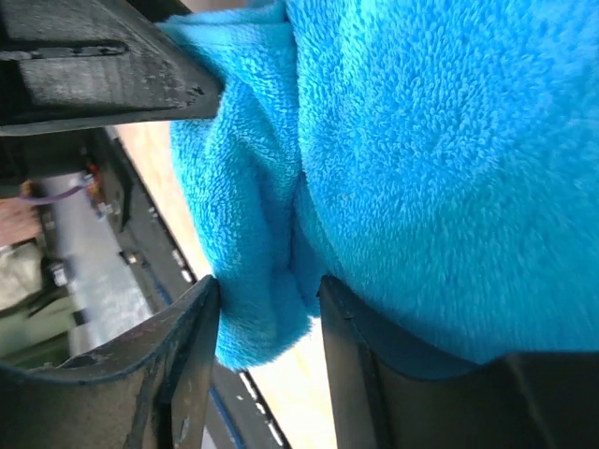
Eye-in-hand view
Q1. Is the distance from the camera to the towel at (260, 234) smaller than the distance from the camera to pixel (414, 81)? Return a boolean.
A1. false

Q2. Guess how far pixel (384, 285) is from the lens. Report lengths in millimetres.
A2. about 115 millimetres

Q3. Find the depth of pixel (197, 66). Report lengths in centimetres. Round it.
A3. about 13 centimetres

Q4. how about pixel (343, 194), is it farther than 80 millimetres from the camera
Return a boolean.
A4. true

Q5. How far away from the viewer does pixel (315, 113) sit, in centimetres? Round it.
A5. about 12 centimetres

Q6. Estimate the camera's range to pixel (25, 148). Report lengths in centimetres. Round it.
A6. about 34 centimetres

